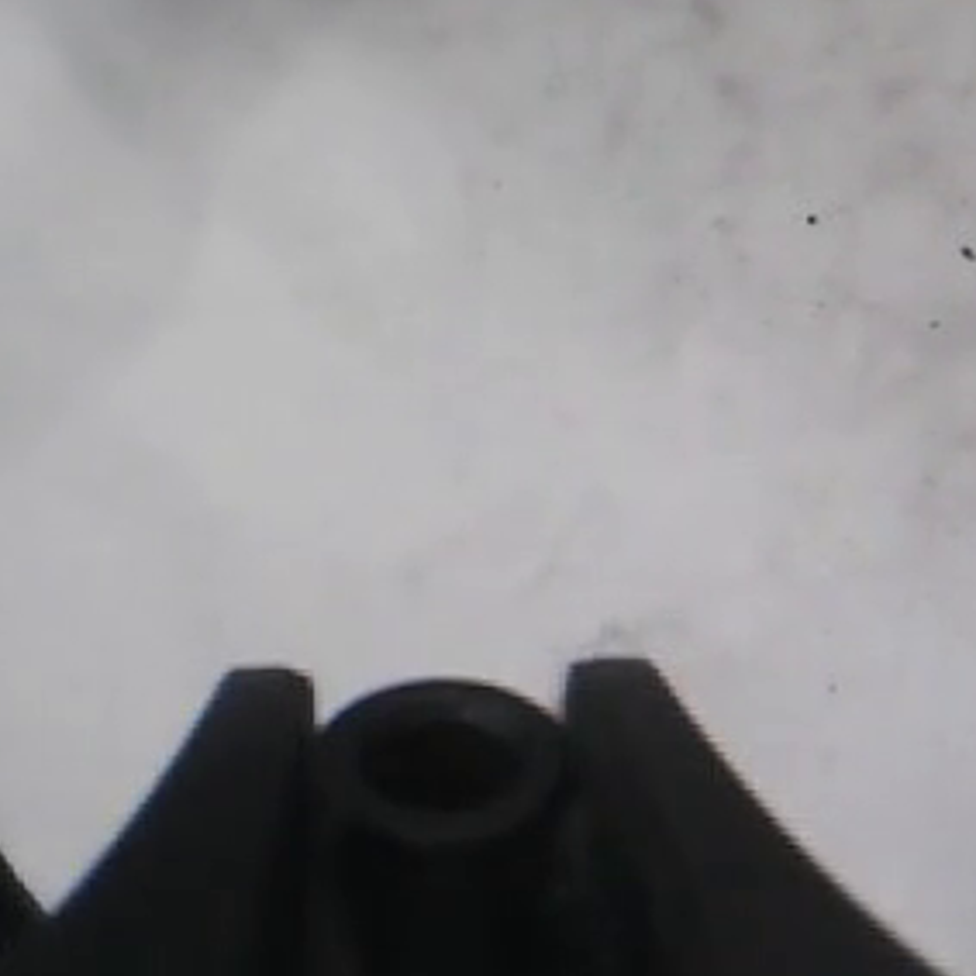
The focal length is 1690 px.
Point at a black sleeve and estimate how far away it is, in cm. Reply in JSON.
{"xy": [436, 963], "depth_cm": 10.4}
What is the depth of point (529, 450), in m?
0.33
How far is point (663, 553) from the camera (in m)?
0.32
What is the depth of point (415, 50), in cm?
36.6
